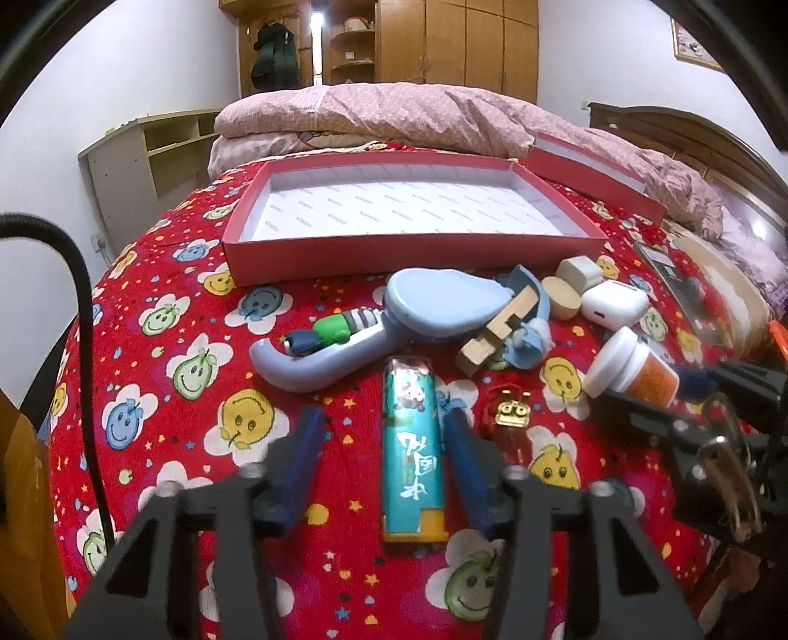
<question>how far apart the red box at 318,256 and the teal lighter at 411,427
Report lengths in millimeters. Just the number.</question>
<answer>108</answer>
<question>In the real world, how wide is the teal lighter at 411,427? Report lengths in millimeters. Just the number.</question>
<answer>22</answer>
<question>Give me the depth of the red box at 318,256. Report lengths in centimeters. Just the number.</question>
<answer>16.6</answer>
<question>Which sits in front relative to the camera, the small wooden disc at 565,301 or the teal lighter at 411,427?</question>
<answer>teal lighter</answer>
